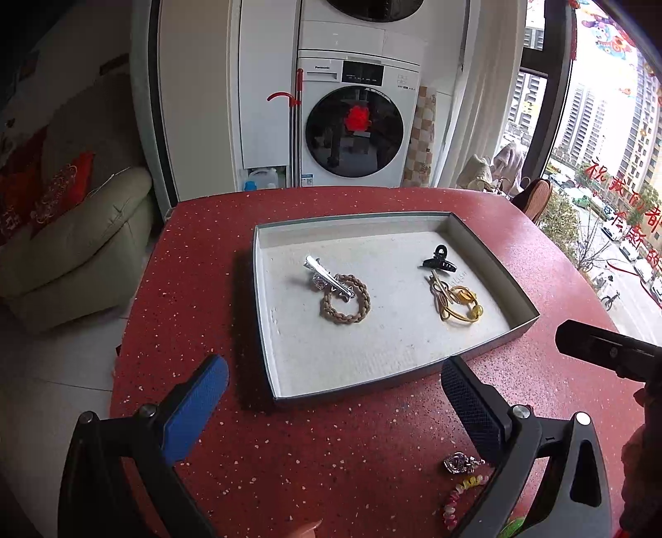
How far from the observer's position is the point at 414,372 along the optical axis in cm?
18.5

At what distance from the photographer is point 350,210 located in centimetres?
40.1

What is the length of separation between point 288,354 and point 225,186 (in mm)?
903

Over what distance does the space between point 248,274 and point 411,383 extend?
0.696 ft

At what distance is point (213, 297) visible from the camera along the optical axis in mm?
261

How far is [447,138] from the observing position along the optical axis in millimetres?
1308

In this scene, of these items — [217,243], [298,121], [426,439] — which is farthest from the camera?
[298,121]

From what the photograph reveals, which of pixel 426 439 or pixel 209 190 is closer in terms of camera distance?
pixel 426 439

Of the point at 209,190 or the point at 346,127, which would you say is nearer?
the point at 209,190

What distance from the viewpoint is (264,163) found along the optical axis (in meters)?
1.159

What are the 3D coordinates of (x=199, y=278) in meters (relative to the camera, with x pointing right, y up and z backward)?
(-0.163, 0.006, -0.279)

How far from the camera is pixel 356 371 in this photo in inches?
8.28

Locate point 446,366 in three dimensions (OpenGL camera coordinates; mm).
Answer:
(51, -38, -103)

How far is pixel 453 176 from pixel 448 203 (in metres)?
0.933

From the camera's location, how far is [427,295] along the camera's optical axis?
0.276 metres

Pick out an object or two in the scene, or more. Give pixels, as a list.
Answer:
- pink-yellow coil tie (459, 497)
- braided tan tie (346, 302)

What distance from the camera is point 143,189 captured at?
28.02 inches

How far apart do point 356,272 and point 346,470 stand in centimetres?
20.8
